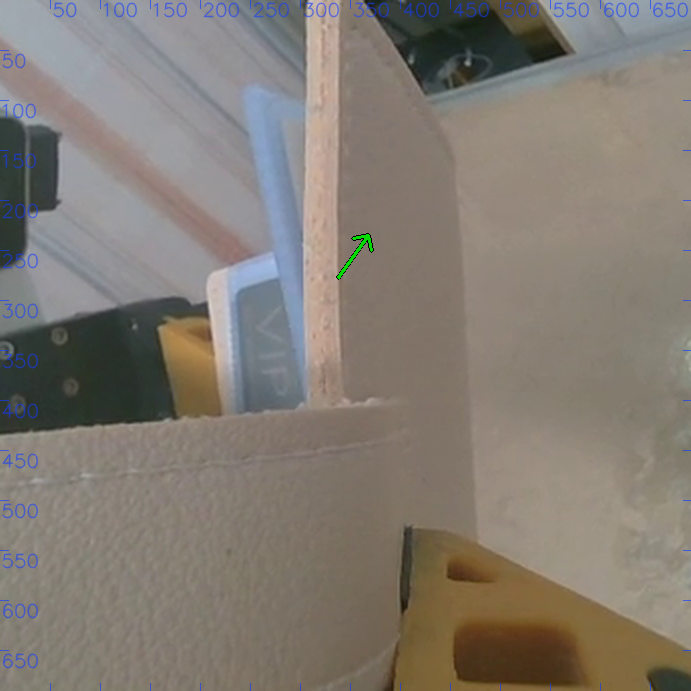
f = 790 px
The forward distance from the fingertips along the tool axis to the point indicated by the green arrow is 0.027 metres.
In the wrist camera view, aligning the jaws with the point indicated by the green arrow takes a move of 0.002 metres left and 0.032 metres up.
